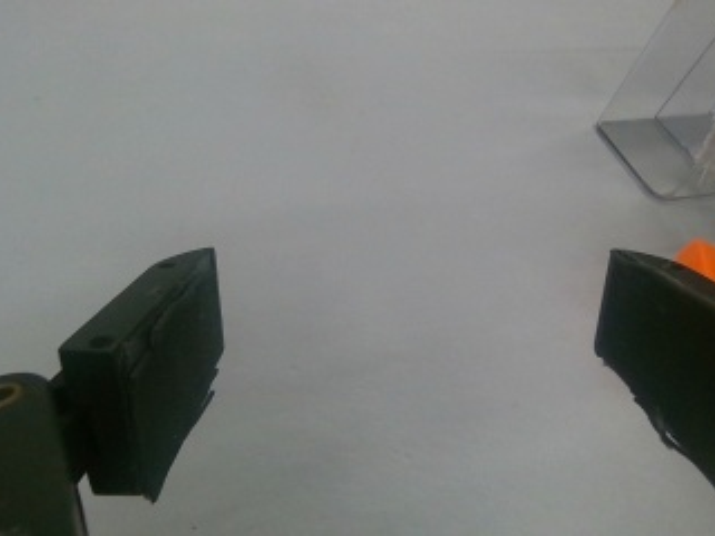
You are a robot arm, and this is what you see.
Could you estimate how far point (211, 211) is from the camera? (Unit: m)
About 0.188 m
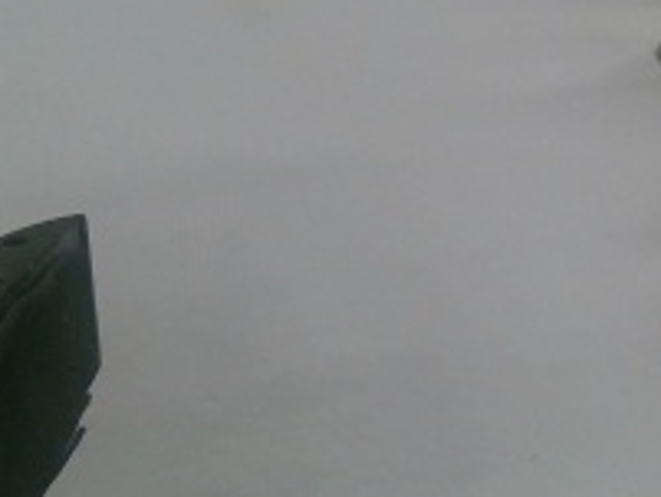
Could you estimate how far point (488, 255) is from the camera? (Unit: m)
About 0.193 m
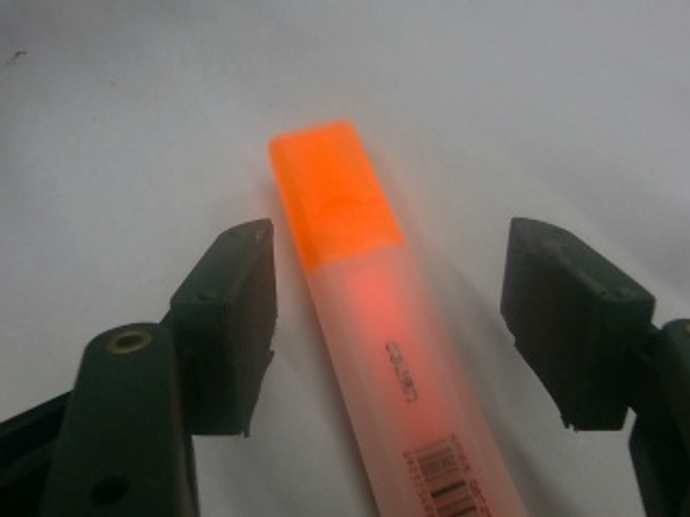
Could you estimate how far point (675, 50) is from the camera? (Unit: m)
About 0.158 m
